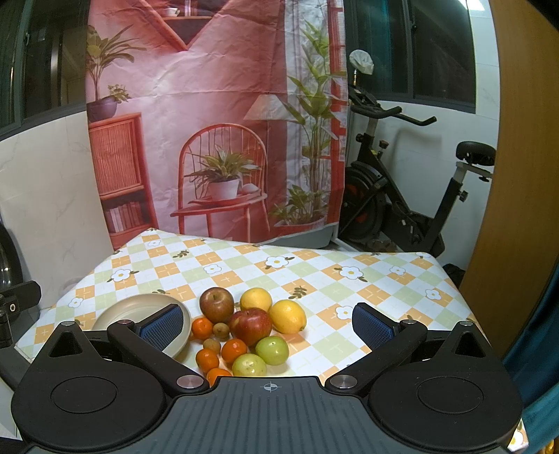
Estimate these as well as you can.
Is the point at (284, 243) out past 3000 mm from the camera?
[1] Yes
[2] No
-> 2
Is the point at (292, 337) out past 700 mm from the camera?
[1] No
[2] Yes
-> 1
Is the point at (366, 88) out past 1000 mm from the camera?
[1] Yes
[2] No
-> 1
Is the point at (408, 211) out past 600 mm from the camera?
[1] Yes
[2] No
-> 1
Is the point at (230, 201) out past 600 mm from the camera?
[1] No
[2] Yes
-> 2
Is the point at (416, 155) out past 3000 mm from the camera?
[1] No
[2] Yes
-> 1
